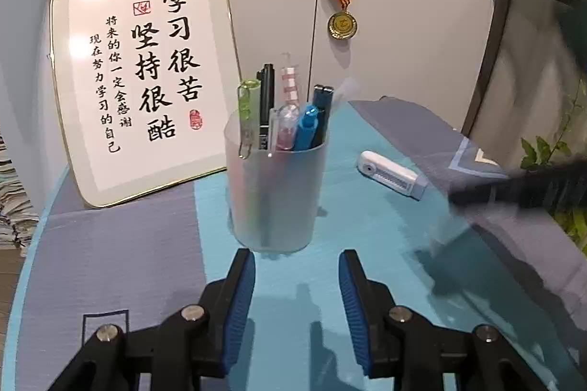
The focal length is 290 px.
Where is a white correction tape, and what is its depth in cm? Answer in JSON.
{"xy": [393, 173], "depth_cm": 29.0}
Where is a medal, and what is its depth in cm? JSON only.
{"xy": [341, 24], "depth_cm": 55.3}
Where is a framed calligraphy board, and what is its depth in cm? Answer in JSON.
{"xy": [141, 78], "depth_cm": 23.6}
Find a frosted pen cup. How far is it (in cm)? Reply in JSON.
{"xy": [276, 196], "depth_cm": 18.6}
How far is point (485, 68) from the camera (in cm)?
72.7
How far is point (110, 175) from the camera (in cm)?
23.6
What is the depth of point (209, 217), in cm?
24.7
